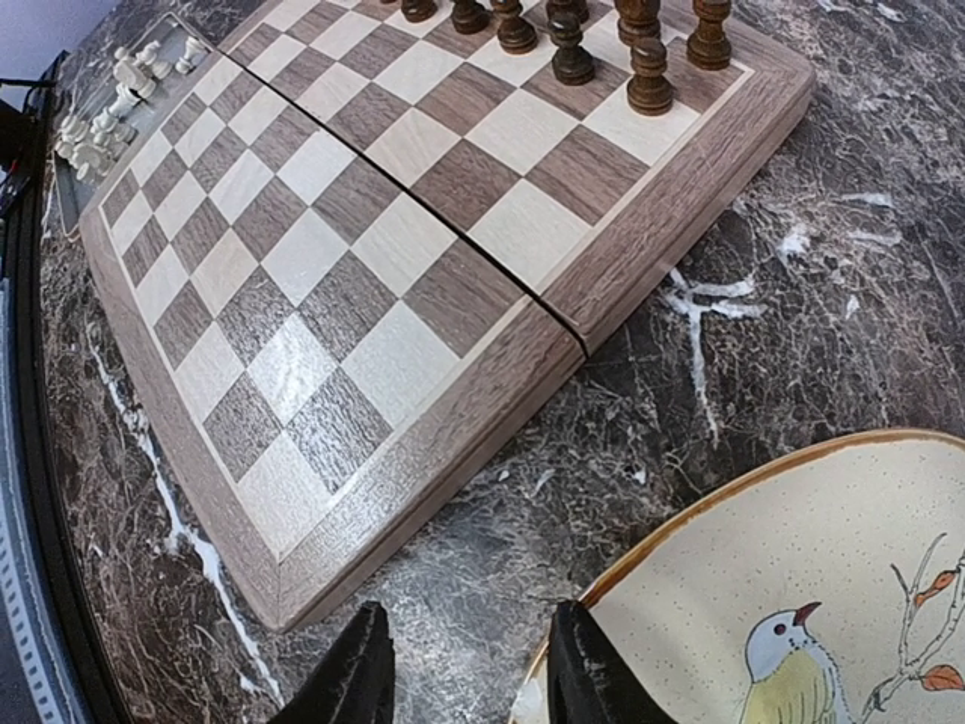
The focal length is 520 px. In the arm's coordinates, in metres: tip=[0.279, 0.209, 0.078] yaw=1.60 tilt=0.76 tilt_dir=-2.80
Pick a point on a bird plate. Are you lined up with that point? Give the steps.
Bird plate: pixel (799, 599)
Going straight down, the gripper lands at: (530, 576)
Offset right in the image ≈ 0.084 m
Offset up in the image ≈ -0.010 m
Image right, in the arm's axes = (cos(yaw), sin(yaw)) = (cos(1.60), sin(1.60)) = (-0.029, 1.000)
Image up, in the arm's axes = (-sin(yaw), cos(yaw)) = (-1.000, -0.029)
Move = offset right * image right + offset up * image up = 0.084 * (-0.029, 1.000) + (-0.010) * (-1.000, -0.029) = (0.008, 0.084) m
Target = tip + move = (0.279, 0.209) + (0.008, 0.084) = (0.287, 0.293) m
Distance to move = sqrt(0.008^2 + 0.084^2) = 0.084 m
Lined up (within 0.02 m)? 0.084 >= 0.02, so no
